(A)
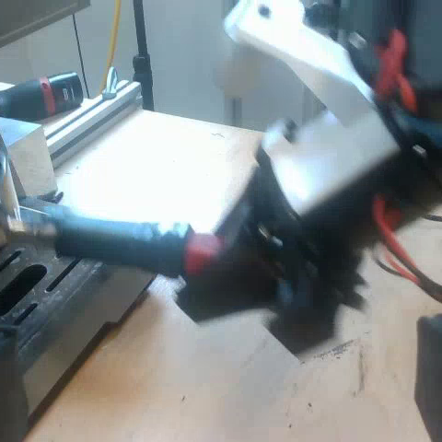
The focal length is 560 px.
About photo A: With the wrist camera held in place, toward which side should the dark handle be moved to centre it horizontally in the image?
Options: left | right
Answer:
right
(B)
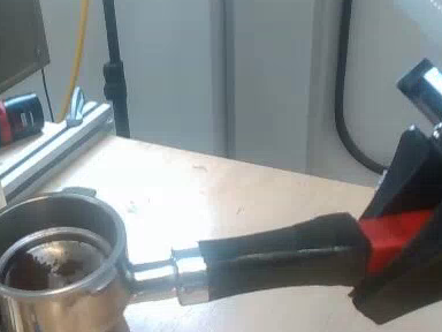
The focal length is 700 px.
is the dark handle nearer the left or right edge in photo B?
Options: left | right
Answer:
right
